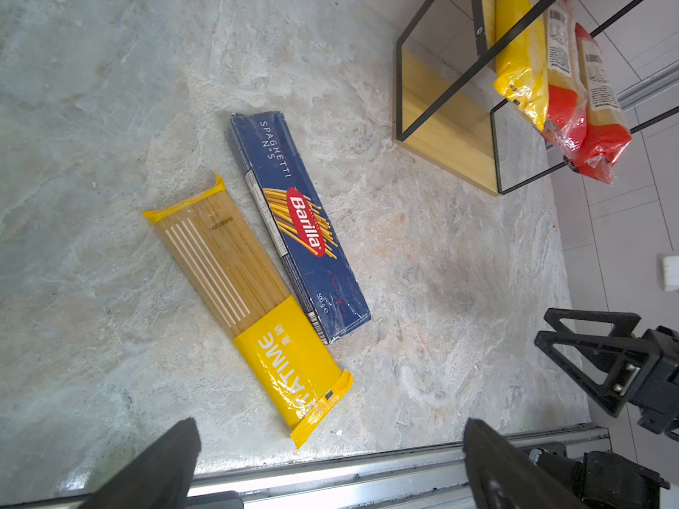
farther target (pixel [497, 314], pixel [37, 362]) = pixel [497, 314]
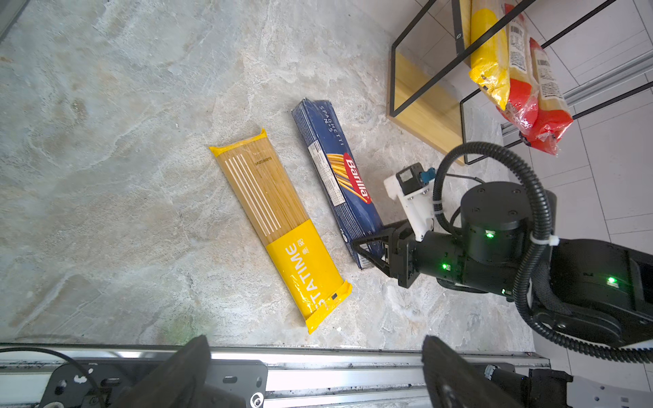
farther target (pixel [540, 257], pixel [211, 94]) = pixel [211, 94]
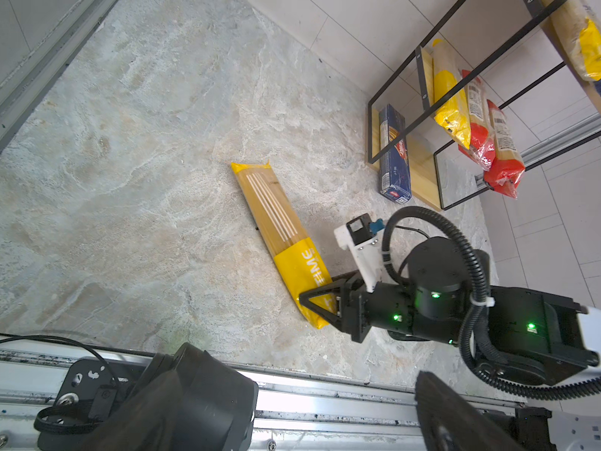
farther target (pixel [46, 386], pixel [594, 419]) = pixel [594, 419]
